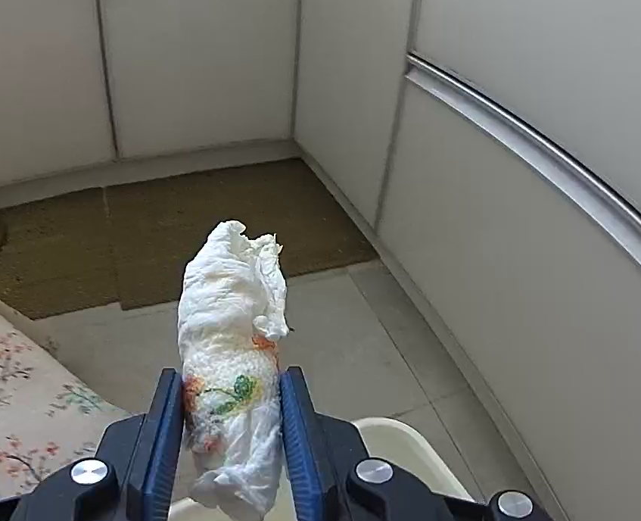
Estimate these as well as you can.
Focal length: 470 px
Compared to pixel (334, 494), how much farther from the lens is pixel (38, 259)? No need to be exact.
Roughly 708 millimetres.

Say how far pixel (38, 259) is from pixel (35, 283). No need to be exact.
Roughly 69 millimetres.

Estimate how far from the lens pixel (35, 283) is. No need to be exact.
Roughly 734 millimetres.

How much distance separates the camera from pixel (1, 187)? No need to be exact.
Roughly 832 millimetres.

